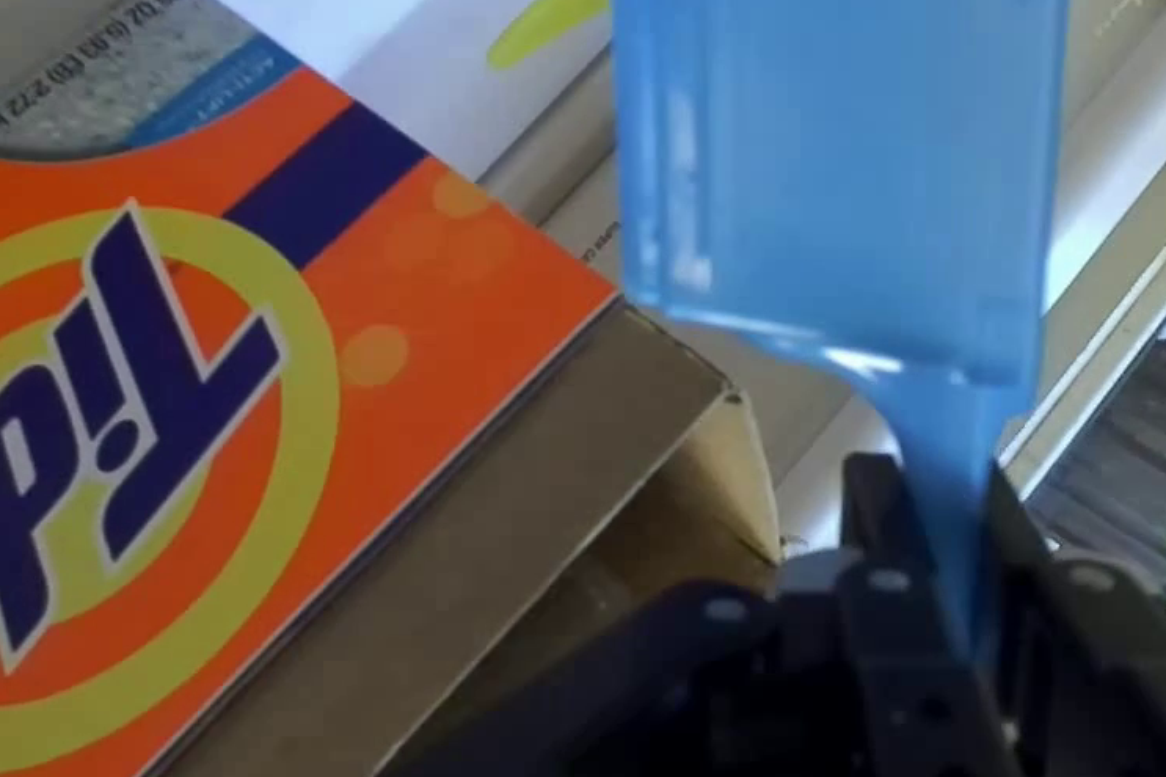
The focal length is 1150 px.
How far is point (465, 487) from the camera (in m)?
0.235
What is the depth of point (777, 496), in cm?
52.3
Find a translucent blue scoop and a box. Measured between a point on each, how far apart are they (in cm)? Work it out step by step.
Translucent blue scoop: pixel (841, 101), depth ≈ 14.0 cm
Box: pixel (121, 460), depth ≈ 25.2 cm
Difference across the image ≈ 15.3 cm
Depth difference = 25.2 - 14.0 = 11.2 cm
Distance = √(difference across the image² + depth difference²) = √(15.3² + 11.2²) = 19.0 cm
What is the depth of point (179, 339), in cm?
26.4
